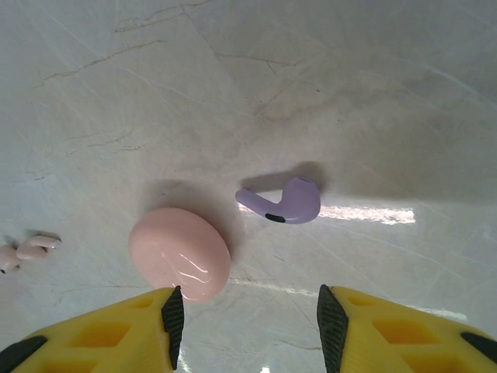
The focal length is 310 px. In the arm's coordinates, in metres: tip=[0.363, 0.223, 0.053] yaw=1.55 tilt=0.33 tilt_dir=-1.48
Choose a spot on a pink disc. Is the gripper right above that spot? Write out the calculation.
Pink disc: pixel (176, 249)
Where the gripper would land: (280, 226)
Gap right in the image ≈ -0.040 m
Gap up in the image ≈ -0.008 m
Image right, in the arm's axes = (cos(yaw), sin(yaw)) = (cos(1.55), sin(1.55)) = (0.021, 1.000)
Image up, in the arm's axes = (-sin(yaw), cos(yaw)) = (-1.000, 0.021)
Move = gap right · image right + gap up · image up = -0.040 · (0.021, 1.000) + (-0.008) · (-1.000, 0.021) = (0.007, -0.040) m
Goal = tip + move = (0.363, 0.223) + (0.007, -0.040) = (0.370, 0.183) m
Distance to move = √(0.007² + (-0.040)²) = 0.041 m
Lined up (within 0.02 m)? 0.041 ≥ 0.02, so no
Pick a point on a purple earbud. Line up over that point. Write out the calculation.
Purple earbud: pixel (299, 206)
Where the gripper would land: (280, 226)
Gap right in the image ≈ 0.008 m
Gap up in the image ≈ 0.016 m
Image right, in the arm's axes = (cos(yaw), sin(yaw)) = (cos(1.55), sin(1.55)) = (0.021, 1.000)
Image up, in the arm's axes = (-sin(yaw), cos(yaw)) = (-1.000, 0.021)
Move = gap right · image right + gap up · image up = 0.008 · (0.021, 1.000) + 0.016 · (-1.000, 0.021) = (-0.016, 0.008) m
Goal = tip + move = (0.363, 0.223) + (-0.016, 0.008) = (0.347, 0.231) m
Distance to move = √((-0.016)² + 0.008²) = 0.018 m
Lined up to begin with (within 0.02 m)? 0.018 < 0.02, so yes
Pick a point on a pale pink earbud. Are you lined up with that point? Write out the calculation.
Pale pink earbud: pixel (33, 248)
Where the gripper would land: (280, 226)
Gap right in the image ≈ -0.160 m
Gap up in the image ≈ -0.049 m
Image right, in the arm's axes = (cos(yaw), sin(yaw)) = (cos(1.55), sin(1.55)) = (0.021, 1.000)
Image up, in the arm's axes = (-sin(yaw), cos(yaw)) = (-1.000, 0.021)
Move = gap right · image right + gap up · image up = -0.160 · (0.021, 1.000) + (-0.049) · (-1.000, 0.021) = (0.046, -0.161) m
Goal = tip + move = (0.363, 0.223) + (0.046, -0.161) = (0.409, 0.062) m
Distance to move = √(0.046² + (-0.161)²) = 0.167 m
Lined up (within 0.02 m)? 0.167 ≥ 0.02, so no
